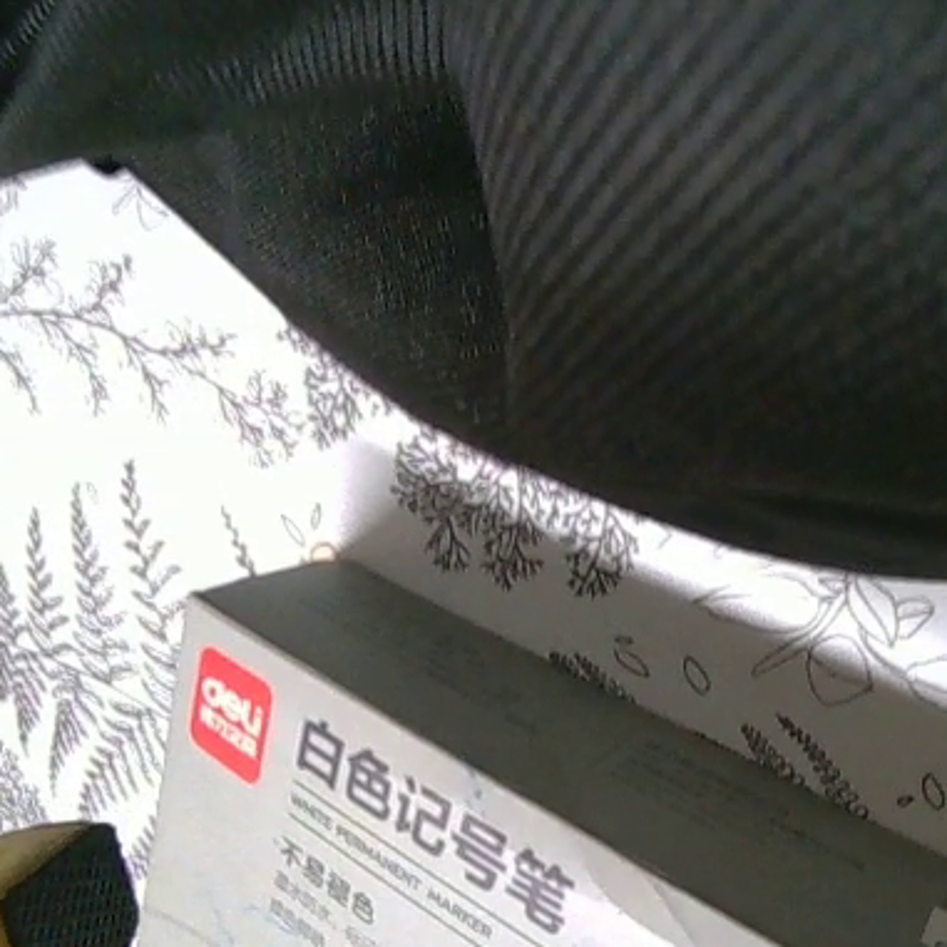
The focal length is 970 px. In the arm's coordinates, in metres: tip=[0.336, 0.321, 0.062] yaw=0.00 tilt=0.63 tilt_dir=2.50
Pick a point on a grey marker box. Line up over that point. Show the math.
Grey marker box: pixel (533, 868)
Going straight down, the gripper lands at: (768, 724)
Gap right in the image ~ -0.016 m
Gap up in the image ~ -0.009 m
Image right, in the arm's axes = (cos(yaw), sin(yaw)) = (cos(0.00), sin(0.00)) = (1.000, 0.000)
Image up, in the arm's axes = (-sin(yaw), cos(yaw)) = (0.000, 1.000)
Move = gap right * image right + gap up * image up = -0.016 * (1.000, 0.000) + (-0.009) * (0.000, 1.000) = (-0.016, -0.009) m
Goal = tip + move = (0.336, 0.321) + (-0.016, -0.009) = (0.320, 0.312) m
Length of the move = sqrt((-0.016)**2 + (-0.009)**2) = 0.018 m
Lined up to begin with (within 0.02 m)? 0.018 < 0.02, so yes
